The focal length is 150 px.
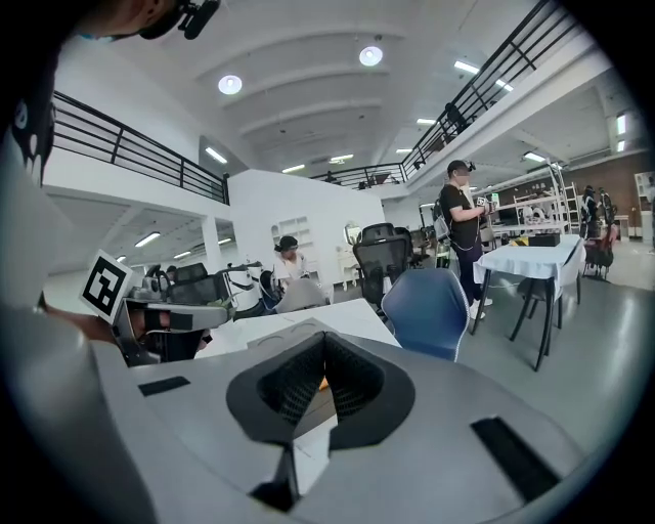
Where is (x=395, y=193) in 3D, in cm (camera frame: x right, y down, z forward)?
(233.9, -226.6, 487.4)

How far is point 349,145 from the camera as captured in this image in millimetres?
5843

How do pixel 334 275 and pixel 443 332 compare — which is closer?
pixel 443 332

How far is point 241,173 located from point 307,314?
177.85 inches

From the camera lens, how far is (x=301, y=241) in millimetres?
3629

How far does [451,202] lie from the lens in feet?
3.840

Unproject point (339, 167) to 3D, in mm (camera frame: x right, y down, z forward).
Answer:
(568, -4595, 7047)

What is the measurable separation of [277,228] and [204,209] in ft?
5.792

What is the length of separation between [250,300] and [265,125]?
556.3 centimetres

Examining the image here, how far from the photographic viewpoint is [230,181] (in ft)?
11.886

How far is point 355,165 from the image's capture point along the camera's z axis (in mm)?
7278

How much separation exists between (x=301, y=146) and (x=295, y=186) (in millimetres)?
3452

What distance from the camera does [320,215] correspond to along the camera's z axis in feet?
11.903

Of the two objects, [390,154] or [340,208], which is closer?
[340,208]

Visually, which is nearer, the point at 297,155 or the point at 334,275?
the point at 334,275

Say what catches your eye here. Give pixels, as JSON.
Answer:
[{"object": "orange handle", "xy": [323, 384]}]

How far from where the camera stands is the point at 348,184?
5.218 m

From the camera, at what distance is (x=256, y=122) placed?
12.640ft
